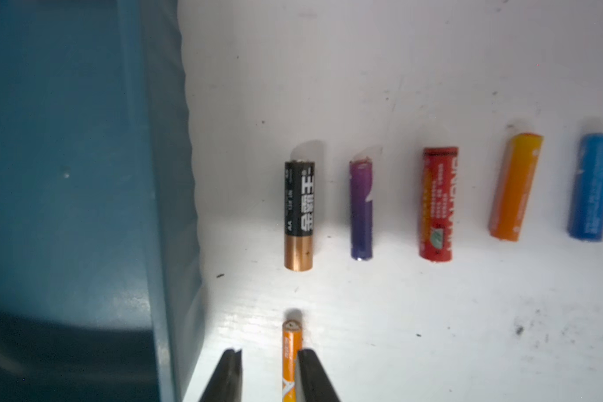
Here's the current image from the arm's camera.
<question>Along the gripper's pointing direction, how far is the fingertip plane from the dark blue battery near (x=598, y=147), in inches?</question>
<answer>Around 2.1 inches forward.</answer>
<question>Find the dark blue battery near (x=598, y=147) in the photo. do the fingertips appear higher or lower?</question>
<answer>In the photo, the fingertips appear lower than the dark blue battery near (x=598, y=147).</answer>
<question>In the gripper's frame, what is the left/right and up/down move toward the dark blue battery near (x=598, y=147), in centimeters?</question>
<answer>The gripper should go 13.6 centimeters to the right and 5.2 centimeters up.</answer>
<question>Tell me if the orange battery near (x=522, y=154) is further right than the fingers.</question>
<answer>yes</answer>
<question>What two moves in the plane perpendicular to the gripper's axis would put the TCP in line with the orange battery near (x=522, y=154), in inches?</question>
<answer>The in-plane displacement from the gripper axis to the orange battery near (x=522, y=154) amounts to 4.2 inches to the right and 1.9 inches up.</answer>
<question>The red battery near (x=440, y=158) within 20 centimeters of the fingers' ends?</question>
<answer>yes</answer>
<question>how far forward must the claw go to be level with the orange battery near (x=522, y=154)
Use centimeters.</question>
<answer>5.5 centimeters ahead.</answer>
